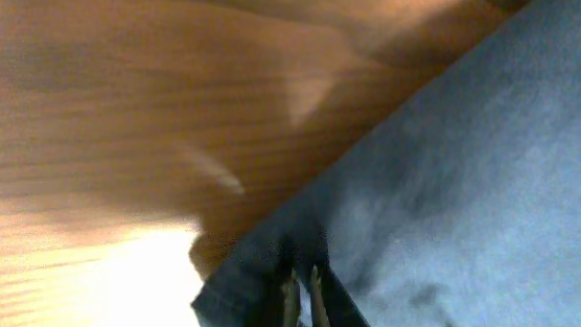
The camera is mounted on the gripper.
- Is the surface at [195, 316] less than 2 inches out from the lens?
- No
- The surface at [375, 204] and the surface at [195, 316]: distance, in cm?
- ~6.9 centimetres
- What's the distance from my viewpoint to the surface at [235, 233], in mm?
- ~104 millimetres
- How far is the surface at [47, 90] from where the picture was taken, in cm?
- ~7.8 centimetres
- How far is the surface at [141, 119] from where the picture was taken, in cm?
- ~8.5 centimetres
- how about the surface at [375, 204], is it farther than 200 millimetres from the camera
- No
